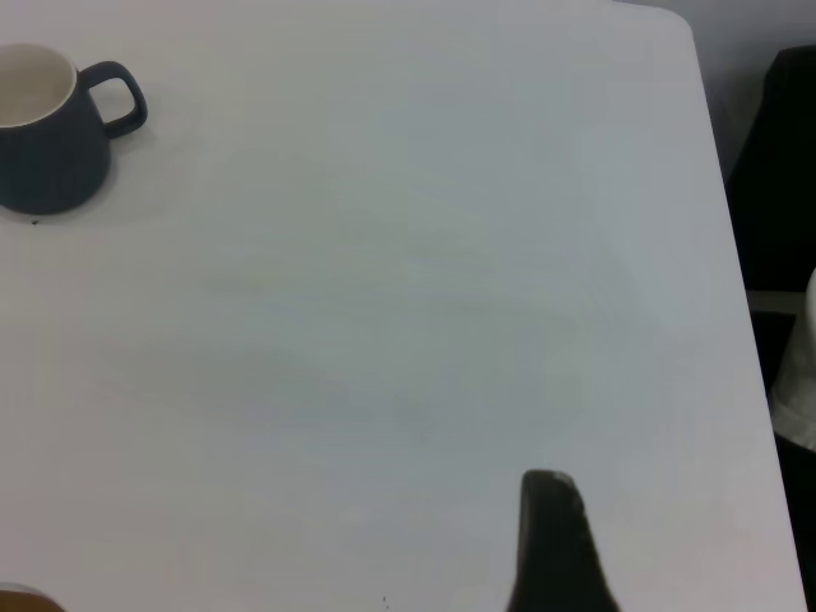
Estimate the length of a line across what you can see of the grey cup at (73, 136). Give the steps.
Actual span ≈ 9.8 cm
Opposite edges: (73, 65), (73, 208)
Span in pixels = 208 - 65 = 143 px
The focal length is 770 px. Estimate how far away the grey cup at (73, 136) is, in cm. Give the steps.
Distance = focal length · actual span / span in pixels = 770 · 9.8 / 143 = 52.8 cm
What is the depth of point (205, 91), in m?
0.61
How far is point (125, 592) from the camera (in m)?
0.42
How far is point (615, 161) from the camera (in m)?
0.61
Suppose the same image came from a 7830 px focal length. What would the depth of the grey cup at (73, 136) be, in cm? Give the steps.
Distance = focal length · actual span / span in pixels = 7830 · 9.8 / 143 = 536.6 cm
